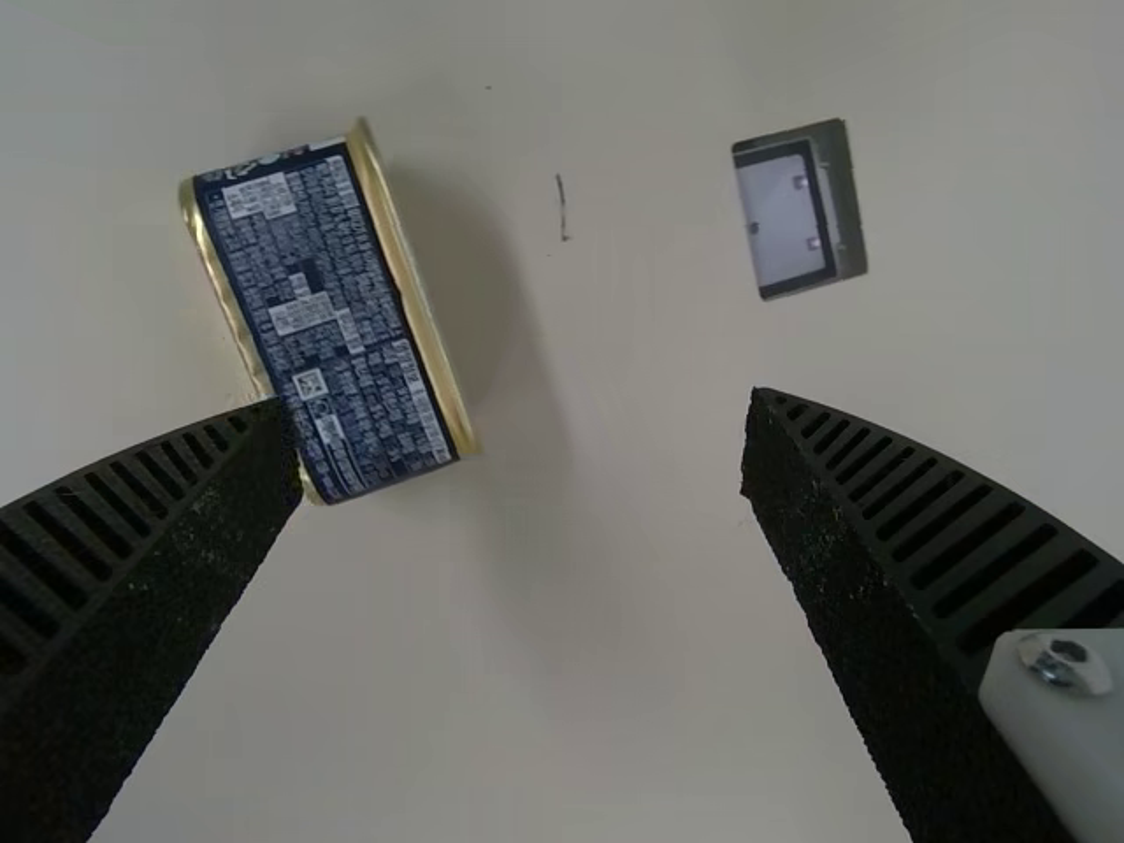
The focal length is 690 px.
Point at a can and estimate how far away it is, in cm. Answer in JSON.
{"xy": [325, 317], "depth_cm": 17.7}
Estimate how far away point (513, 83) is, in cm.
23.4
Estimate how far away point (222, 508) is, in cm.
10.0
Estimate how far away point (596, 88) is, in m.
0.241
